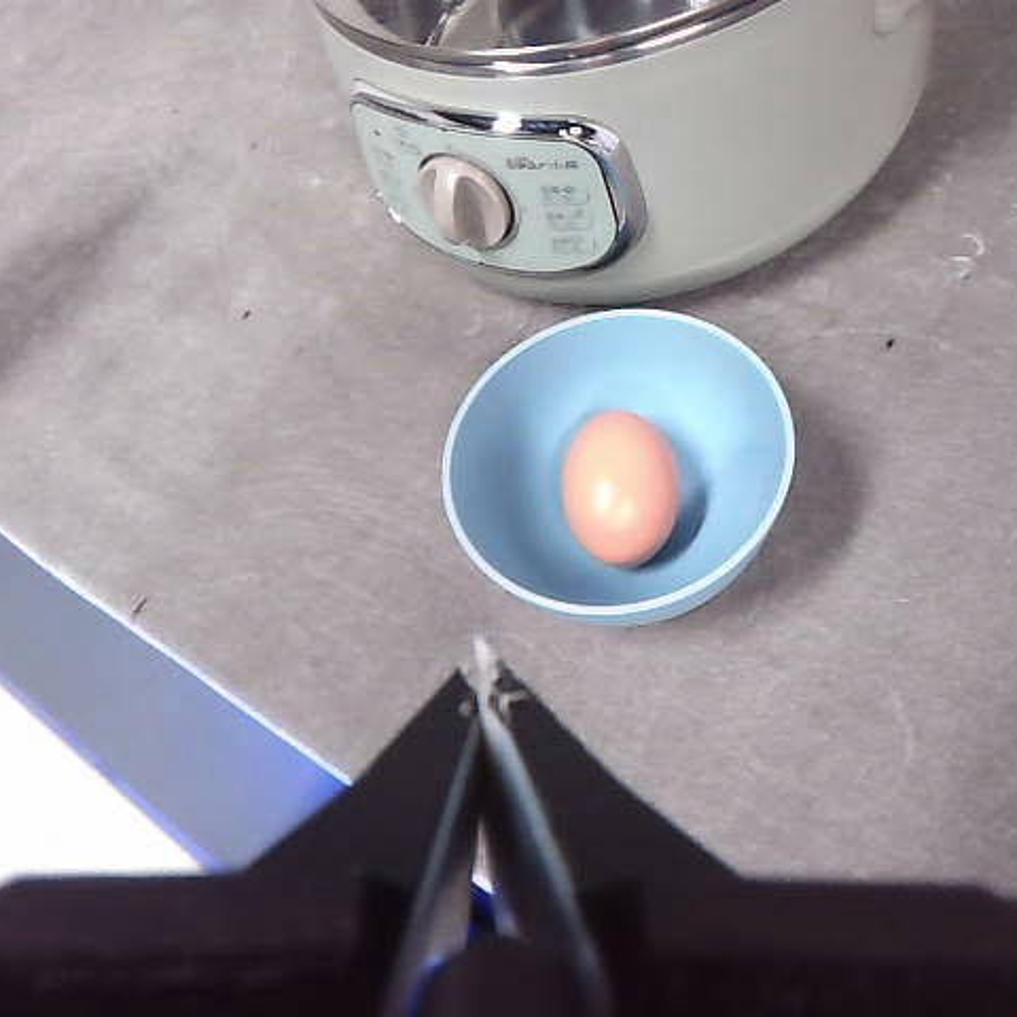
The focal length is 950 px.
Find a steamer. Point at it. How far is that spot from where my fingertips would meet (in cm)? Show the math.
Where the fingertips would meet: at (484, 689), depth ≈ 13.4 cm
Steamer: at (638, 149), depth ≈ 32.8 cm
Forward = object depth − fingertip depth = 32.8 − 13.4 = 19.4 cm
Right of the fingertips ≈ 5.3 cm
Down from the fingertips ≈ -14.8 cm
Straight-line distance = √(forward² + right² + down²) = √(19.4² + 5.3² + (-14.8)²) = 25.0 cm
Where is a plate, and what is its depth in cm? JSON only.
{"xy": [522, 532], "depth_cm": 36.0}
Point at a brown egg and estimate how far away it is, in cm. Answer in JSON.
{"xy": [617, 484], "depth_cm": 34.0}
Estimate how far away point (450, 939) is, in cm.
10.3
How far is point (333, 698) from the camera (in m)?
0.374
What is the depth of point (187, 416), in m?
0.463
